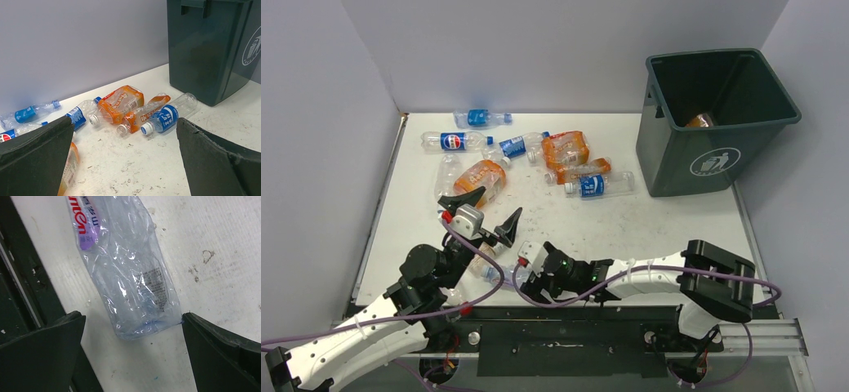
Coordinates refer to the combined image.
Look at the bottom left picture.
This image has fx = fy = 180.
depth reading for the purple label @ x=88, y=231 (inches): 5.7
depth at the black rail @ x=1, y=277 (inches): 6.7
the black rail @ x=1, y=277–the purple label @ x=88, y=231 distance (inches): 3.9
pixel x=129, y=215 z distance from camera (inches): 6.1
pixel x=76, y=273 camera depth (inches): 6.7
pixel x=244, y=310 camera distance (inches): 6.6
